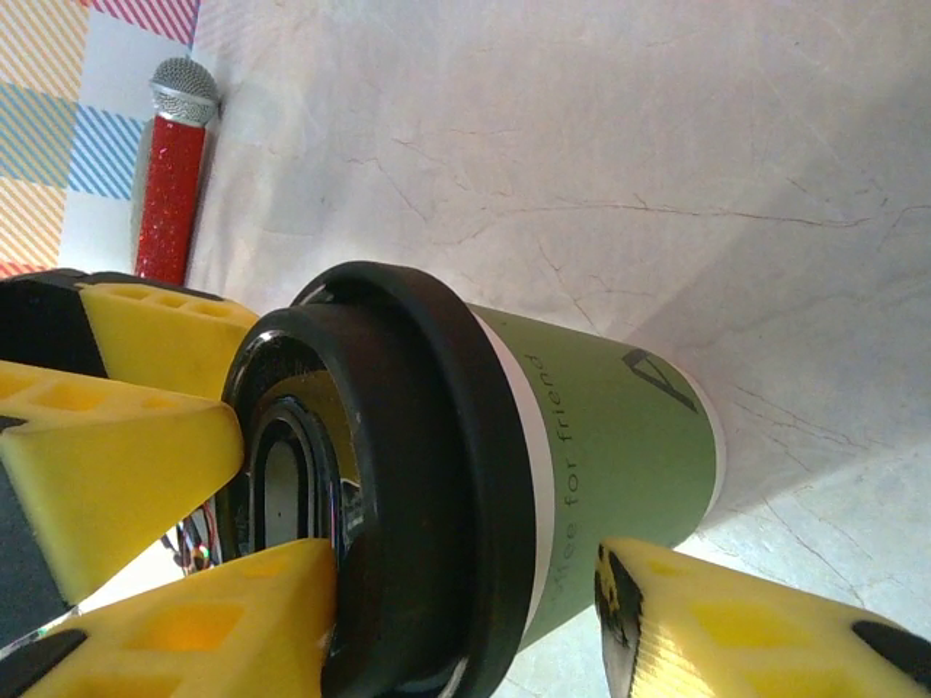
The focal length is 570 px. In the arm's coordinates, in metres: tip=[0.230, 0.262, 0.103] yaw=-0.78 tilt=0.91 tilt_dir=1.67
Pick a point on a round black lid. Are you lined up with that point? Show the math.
Round black lid: pixel (424, 482)
Going straight down, the gripper lands at: (468, 566)
Gap right in the image: about 0.004 m
Gap up in the image: about 0.016 m
Image right, in the arm's axes = (cos(yaw), sin(yaw)) = (cos(-0.78), sin(-0.78)) = (0.711, -0.703)
Image up, in the arm's axes = (-sin(yaw), cos(yaw)) = (0.703, 0.711)
Move = gap right * image right + gap up * image up = 0.004 * (0.711, -0.703) + 0.016 * (0.703, 0.711) = (0.014, 0.009) m
New position = tip + move = (0.230, 0.262) + (0.014, 0.009) = (0.244, 0.271) m
Distance to move = sqrt(0.014^2 + 0.009^2) = 0.017 m
Lined up (within 0.02 m)? 0.017 < 0.02, so yes
